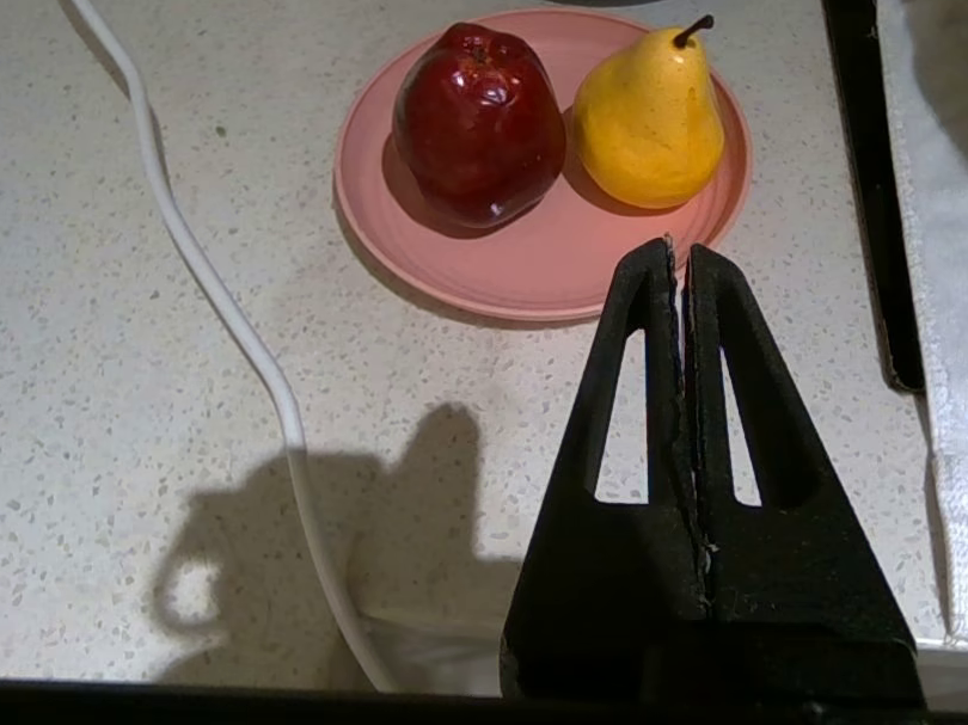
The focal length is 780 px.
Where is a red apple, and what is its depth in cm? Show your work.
Position in the image: (477, 111)
Endpoints: (432, 47), (530, 207)
Apparent size = sqrt((530 - 432)^2 + (207 - 47)^2) = 188 px
Actual size ≈ 7.4 cm
Depth = focal length * actual size / apparent size = 780 * 7.4 / 188 = 30.7 cm
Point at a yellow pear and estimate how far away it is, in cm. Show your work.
Position in the image: (647, 123)
Endpoints: (639, 39), (655, 208)
Apparent size = sqrt((655 - 639)^2 + (208 - 39)^2) = 170 px
Actual size ≈ 7.2 cm
Depth = focal length * actual size / apparent size = 780 * 7.2 / 170 = 33.0 cm
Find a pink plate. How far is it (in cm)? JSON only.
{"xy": [525, 272], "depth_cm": 33.4}
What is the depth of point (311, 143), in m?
0.37
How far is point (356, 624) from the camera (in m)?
0.26
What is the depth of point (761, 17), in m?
0.43
